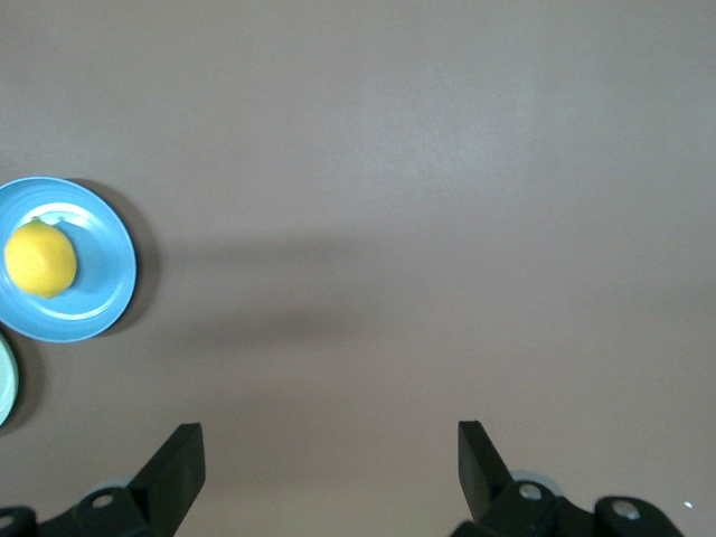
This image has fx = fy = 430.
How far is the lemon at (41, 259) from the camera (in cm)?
48.1
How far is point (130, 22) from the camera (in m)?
0.483
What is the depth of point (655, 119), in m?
0.493
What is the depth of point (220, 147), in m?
0.506
